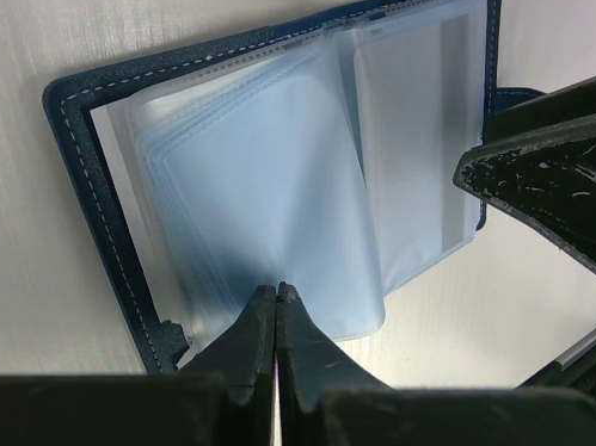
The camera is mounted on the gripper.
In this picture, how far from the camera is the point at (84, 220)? around 11.0 cm
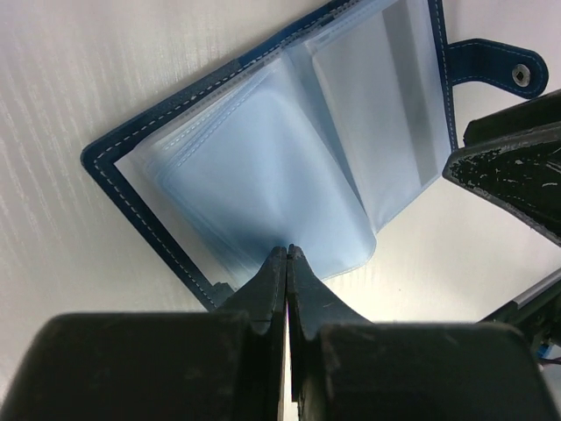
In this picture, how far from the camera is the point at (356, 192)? around 15.8 cm
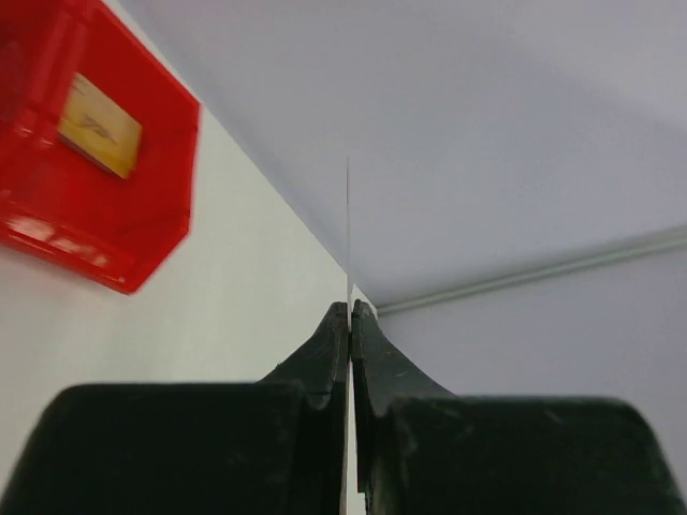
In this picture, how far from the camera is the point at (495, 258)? around 91.7 cm
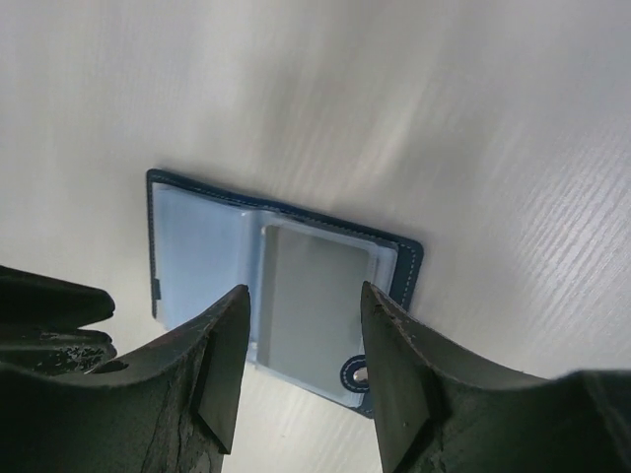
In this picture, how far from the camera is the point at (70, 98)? around 23.5 cm
